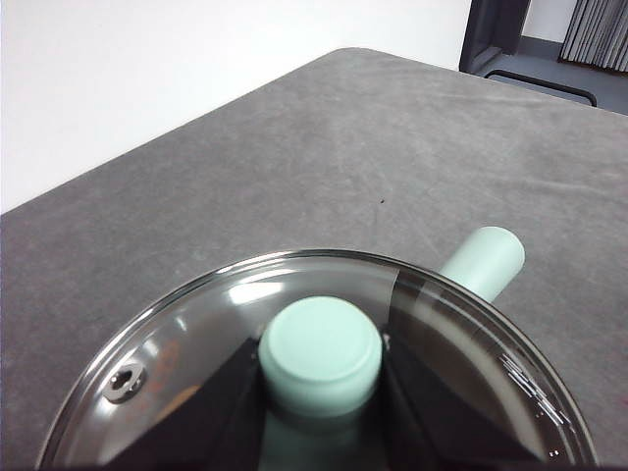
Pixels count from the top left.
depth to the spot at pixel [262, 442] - 3.9 in
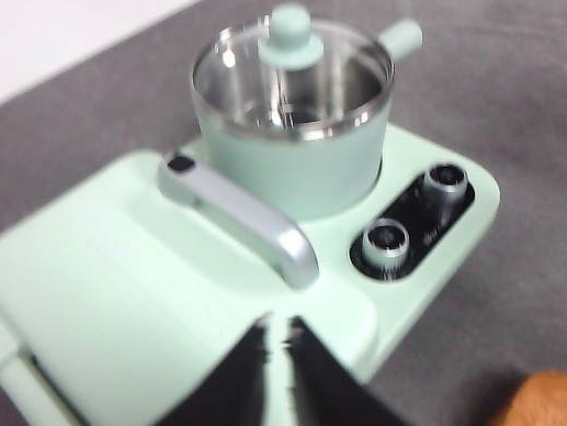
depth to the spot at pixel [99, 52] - 27.8 in
